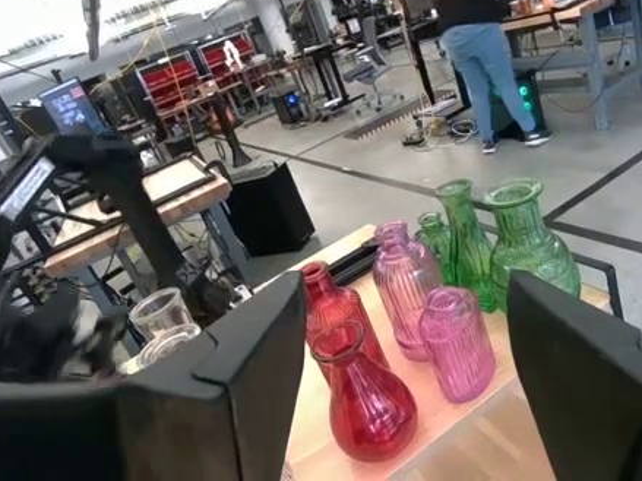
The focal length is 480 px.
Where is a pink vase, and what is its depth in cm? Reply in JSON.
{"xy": [454, 332], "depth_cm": 36.4}
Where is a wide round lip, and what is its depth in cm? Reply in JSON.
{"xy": [518, 189], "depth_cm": 39.1}
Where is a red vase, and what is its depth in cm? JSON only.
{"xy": [334, 303], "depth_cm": 40.2}
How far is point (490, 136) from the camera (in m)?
3.545
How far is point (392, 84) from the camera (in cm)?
618.5
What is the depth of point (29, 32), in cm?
450.9
